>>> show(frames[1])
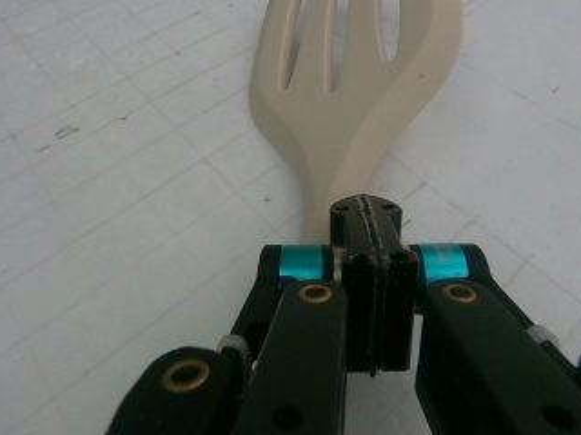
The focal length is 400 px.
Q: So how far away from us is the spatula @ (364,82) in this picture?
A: About 113 millimeters from the camera.
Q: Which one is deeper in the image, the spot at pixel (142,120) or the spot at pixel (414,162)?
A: The spot at pixel (142,120) is deeper.
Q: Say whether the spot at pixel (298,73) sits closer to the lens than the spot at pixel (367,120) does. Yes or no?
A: no
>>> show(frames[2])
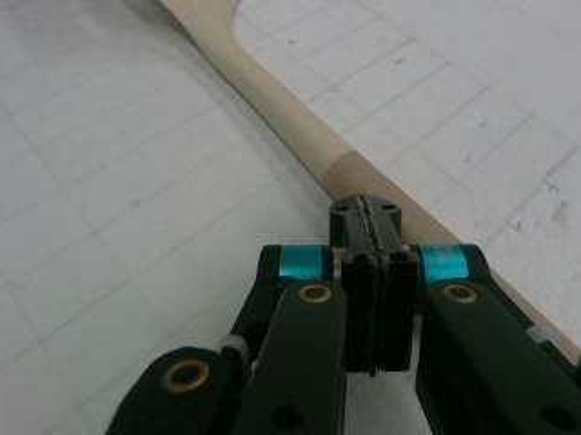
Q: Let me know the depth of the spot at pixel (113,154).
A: Estimated at 130 millimeters.
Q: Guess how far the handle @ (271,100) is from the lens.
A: The handle @ (271,100) sits about 136 millimeters away.
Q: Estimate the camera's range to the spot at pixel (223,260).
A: Around 111 millimeters.
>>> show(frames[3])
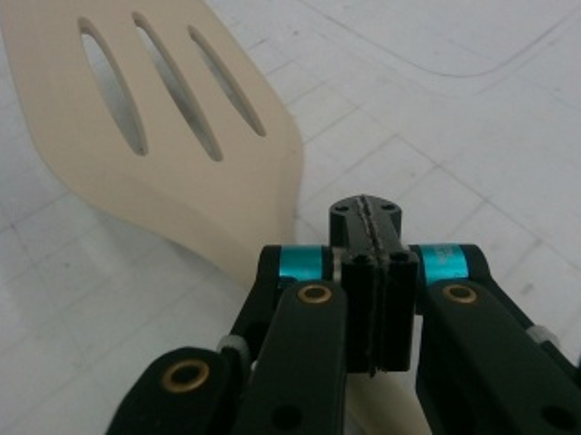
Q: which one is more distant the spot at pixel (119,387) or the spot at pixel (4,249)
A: The spot at pixel (4,249), it's more distant.
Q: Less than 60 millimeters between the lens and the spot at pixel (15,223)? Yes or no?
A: no
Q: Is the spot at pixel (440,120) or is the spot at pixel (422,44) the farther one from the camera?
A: The spot at pixel (422,44) is further.
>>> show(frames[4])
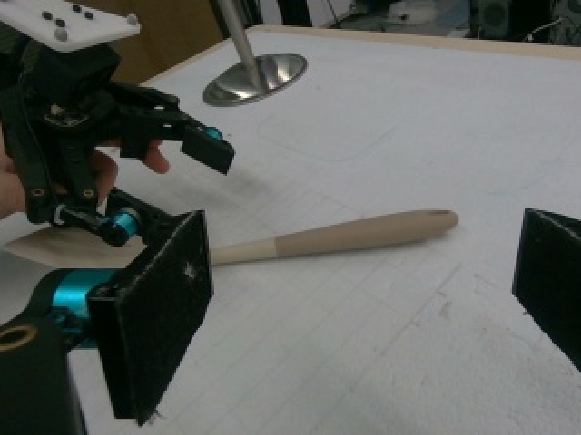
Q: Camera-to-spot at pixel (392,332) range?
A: It's roughly 204 millimeters from the lens.
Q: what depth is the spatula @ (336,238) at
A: The depth is 248 millimeters.
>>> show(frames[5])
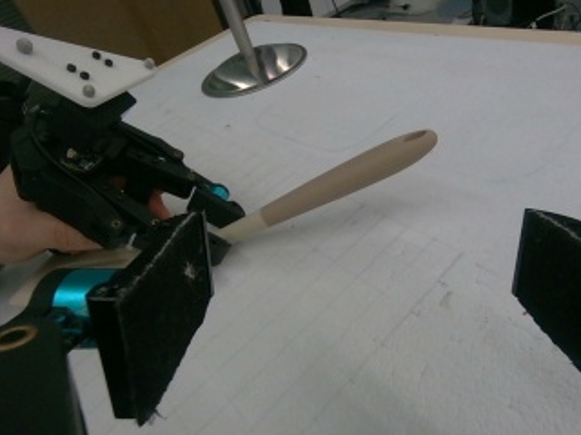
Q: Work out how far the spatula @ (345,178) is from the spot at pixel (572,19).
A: My estimate is 1636 millimeters.
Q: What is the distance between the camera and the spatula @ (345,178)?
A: 225 millimeters from the camera.
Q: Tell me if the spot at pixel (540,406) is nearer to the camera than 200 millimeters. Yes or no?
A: yes
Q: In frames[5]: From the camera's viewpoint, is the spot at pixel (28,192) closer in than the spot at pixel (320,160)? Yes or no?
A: yes
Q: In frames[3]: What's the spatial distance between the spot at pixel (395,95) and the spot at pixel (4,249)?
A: Looks like 143 millimeters.
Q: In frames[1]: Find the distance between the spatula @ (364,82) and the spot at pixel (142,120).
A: It comes to 87 millimeters.
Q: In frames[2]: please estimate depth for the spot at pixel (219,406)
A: Estimated at 50 millimeters.
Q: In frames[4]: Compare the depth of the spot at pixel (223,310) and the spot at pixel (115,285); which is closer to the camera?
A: It looks like the spot at pixel (115,285) is nearer.
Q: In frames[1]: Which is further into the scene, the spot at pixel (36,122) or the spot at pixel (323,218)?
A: The spot at pixel (36,122), by depth.
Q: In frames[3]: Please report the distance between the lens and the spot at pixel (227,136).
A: I'd estimate 106 millimeters.
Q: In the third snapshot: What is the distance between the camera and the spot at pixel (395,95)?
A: About 151 millimeters from the camera.
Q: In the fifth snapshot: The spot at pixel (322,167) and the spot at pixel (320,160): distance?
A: Close to 11 millimeters.
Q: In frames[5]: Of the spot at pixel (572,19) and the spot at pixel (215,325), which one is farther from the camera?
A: The spot at pixel (572,19).
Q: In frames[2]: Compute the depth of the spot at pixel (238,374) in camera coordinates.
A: The spot at pixel (238,374) sits about 63 millimeters away.
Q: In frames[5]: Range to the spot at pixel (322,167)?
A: Approximately 321 millimeters.
